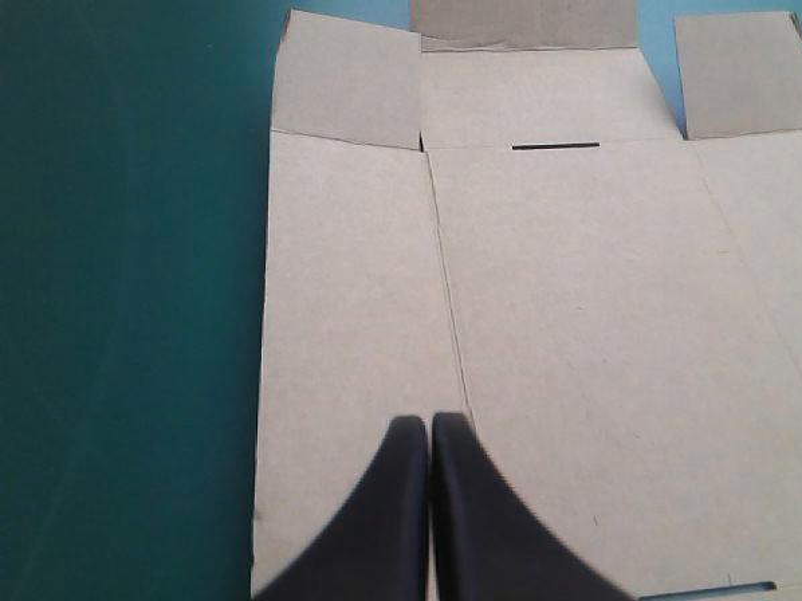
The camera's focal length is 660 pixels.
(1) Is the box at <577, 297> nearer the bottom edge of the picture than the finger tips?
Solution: no
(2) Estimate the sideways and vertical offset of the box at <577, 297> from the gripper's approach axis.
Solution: 82 millimetres right, 56 millimetres down
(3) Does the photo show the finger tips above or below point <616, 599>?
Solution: above
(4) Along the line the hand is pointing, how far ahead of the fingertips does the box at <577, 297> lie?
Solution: 223 millimetres
